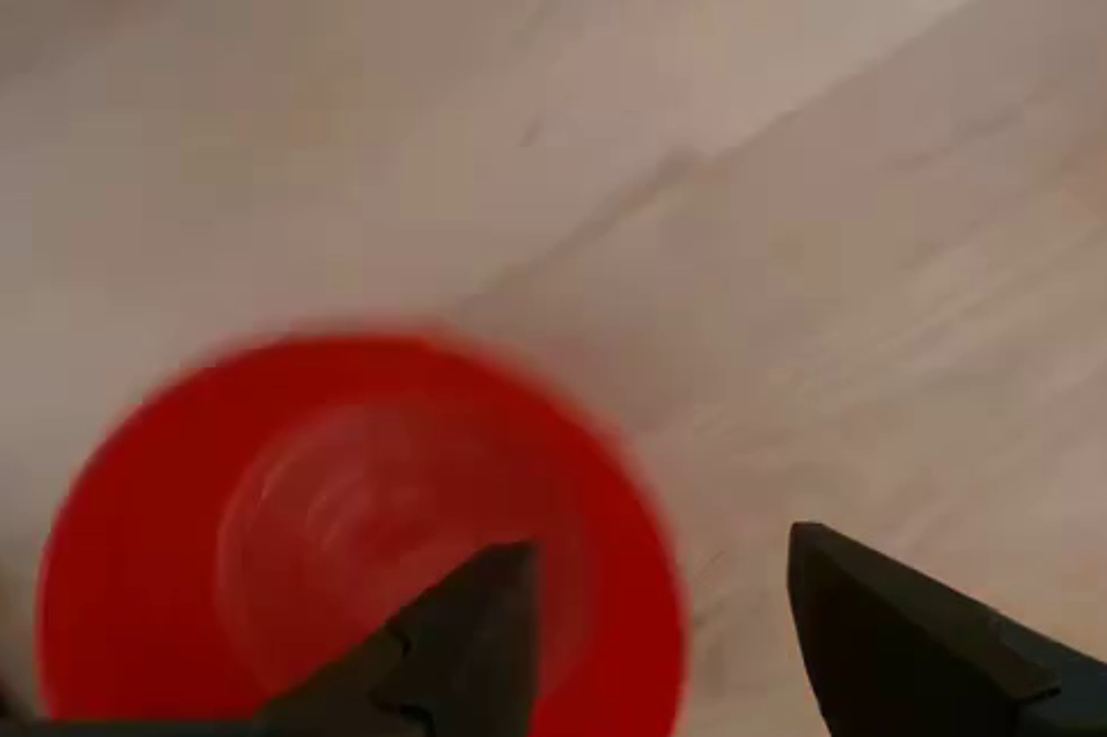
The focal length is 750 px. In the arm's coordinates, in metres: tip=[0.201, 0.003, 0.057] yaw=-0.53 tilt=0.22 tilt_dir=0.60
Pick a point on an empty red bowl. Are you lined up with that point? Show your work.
Empty red bowl: at (345, 552)
Going straight down, the gripper lands at: (609, 466)
Offset right in the picture ≈ -0.060 m
Offset up in the picture ≈ -0.019 m
Picture right, in the arm's axes = (cos(yaw), sin(yaw)) = (cos(-0.53), sin(-0.53)) = (0.863, -0.506)
Picture up, in the arm's axes = (-sin(yaw), cos(yaw)) = (0.506, 0.863)
Move = offset right · picture right + offset up · picture up = -0.060 · (0.863, -0.506) + (-0.019) · (0.506, 0.863) = (-0.061, 0.014) m
Goal = tip + move = (0.201, 0.003) + (-0.061, 0.014) = (0.140, 0.017) m
Length of the move = √((-0.061)² + 0.014²) = 0.063 m
Lined up (within 0.02 m)? 0.063 ≥ 0.02, so no
